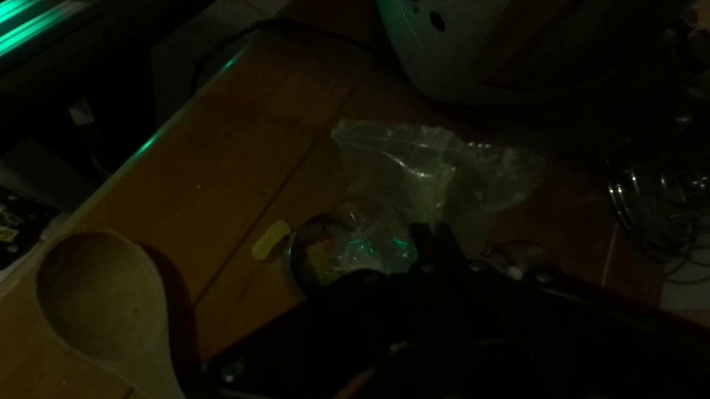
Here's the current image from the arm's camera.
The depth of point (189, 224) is 25 centimeters.
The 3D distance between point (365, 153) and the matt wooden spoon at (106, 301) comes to 16 centimeters.
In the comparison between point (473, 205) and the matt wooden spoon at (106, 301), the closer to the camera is point (473, 205).
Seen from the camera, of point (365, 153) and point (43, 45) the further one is point (43, 45).
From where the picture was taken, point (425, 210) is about 17 centimeters away.
